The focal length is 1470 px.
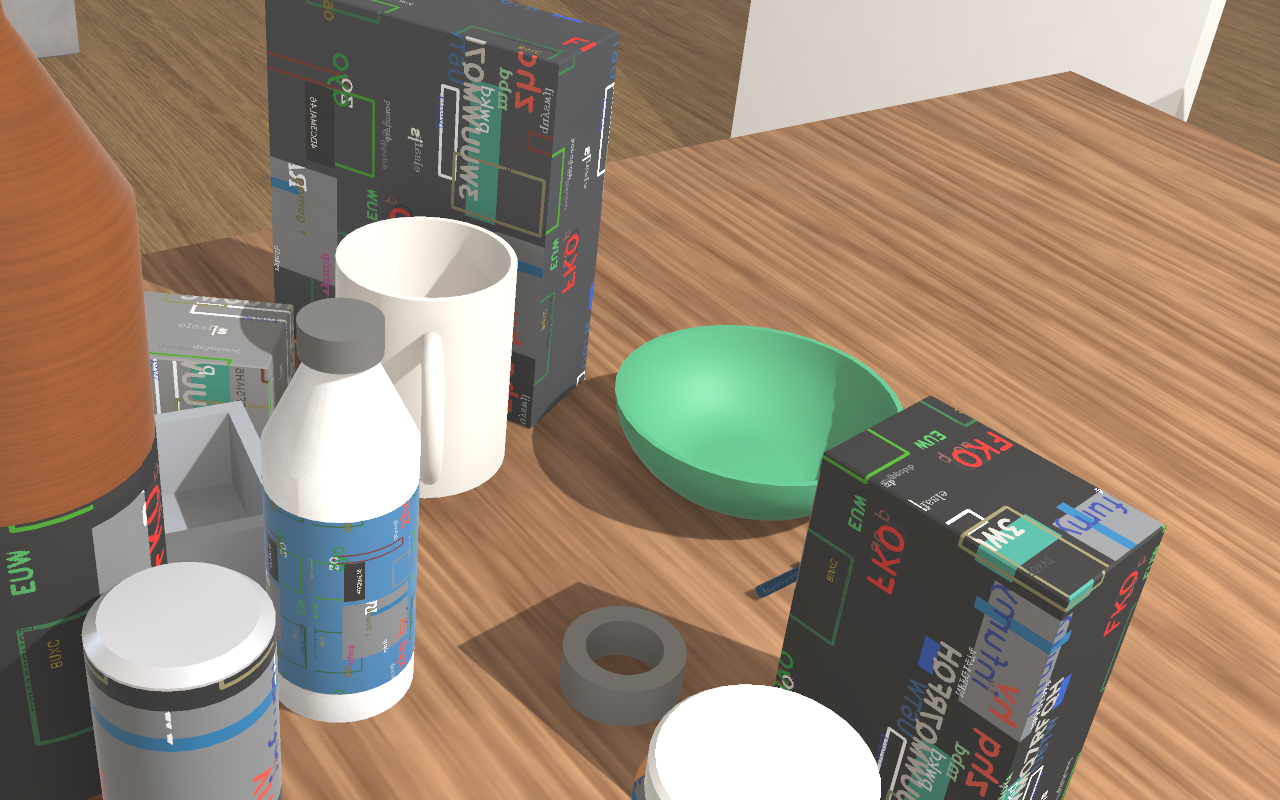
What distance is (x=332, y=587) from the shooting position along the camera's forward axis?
1.744 feet

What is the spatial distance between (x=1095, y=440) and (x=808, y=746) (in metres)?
0.409

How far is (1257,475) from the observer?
2.586ft

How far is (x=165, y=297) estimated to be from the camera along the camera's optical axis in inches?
28.17

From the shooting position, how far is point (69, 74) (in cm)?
297.8

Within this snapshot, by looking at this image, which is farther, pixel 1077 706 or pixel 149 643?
pixel 1077 706

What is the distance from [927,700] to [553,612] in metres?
0.191

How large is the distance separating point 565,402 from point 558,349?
0.124 ft

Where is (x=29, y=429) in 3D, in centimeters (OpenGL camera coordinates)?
(-16.5, -0.8, -39.6)

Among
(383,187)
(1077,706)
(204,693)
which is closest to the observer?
(204,693)

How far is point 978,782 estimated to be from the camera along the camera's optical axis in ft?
1.628

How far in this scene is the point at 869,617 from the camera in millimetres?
508

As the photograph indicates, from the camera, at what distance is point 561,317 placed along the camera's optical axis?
2.428 ft

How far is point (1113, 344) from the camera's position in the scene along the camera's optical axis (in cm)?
89.5

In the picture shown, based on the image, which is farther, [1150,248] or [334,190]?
[1150,248]

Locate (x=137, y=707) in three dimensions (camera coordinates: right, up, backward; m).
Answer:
(-0.138, -0.084, -0.402)

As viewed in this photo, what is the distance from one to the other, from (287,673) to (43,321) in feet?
0.719

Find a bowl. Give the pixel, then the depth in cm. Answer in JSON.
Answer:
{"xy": [745, 414], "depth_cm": 77.0}
